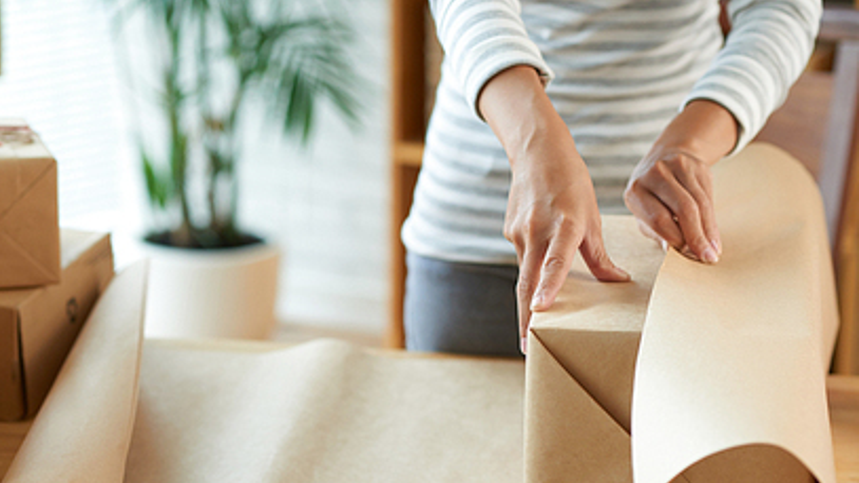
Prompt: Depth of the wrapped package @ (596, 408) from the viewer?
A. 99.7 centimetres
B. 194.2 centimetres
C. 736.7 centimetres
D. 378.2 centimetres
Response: A

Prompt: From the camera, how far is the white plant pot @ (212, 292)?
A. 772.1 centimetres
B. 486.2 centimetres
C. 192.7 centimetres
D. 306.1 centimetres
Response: D

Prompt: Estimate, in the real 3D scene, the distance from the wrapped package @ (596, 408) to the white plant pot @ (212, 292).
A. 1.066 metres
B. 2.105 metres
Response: B

